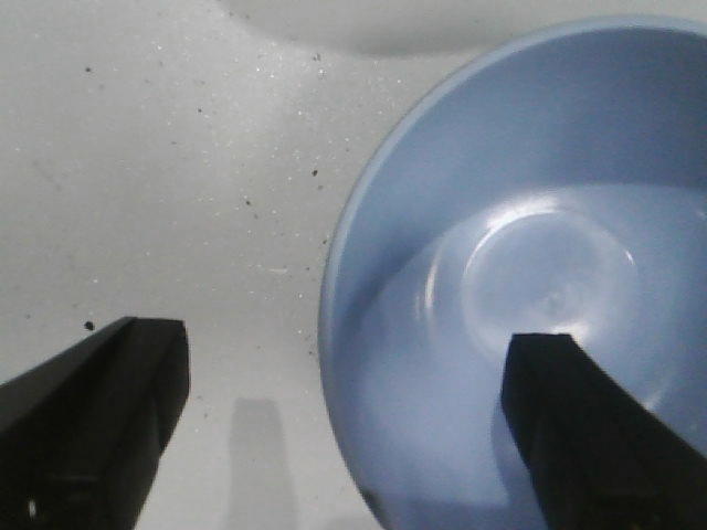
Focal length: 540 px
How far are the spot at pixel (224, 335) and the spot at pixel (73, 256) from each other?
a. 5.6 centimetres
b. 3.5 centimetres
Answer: a
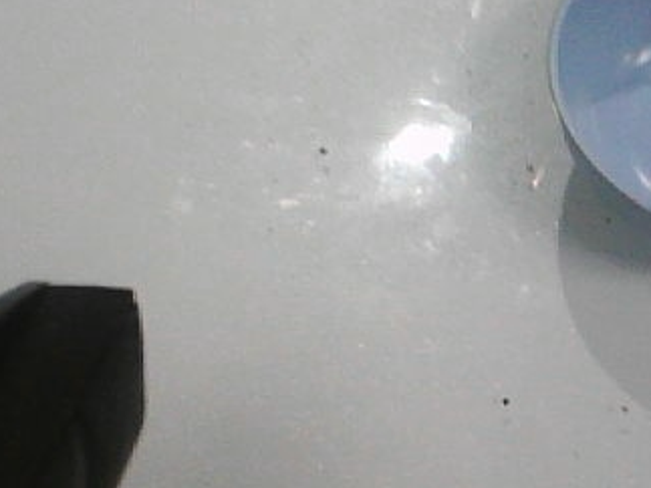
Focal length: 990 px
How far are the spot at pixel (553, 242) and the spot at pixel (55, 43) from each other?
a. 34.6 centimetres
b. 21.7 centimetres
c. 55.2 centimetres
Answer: b
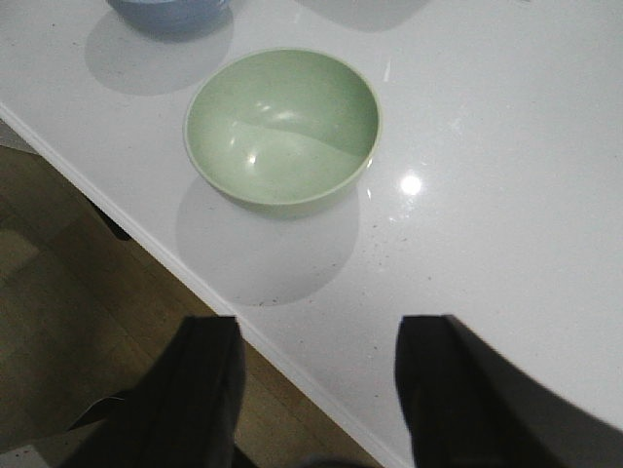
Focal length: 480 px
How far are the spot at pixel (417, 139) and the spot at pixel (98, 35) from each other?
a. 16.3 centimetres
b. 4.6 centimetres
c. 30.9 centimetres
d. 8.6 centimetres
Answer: c
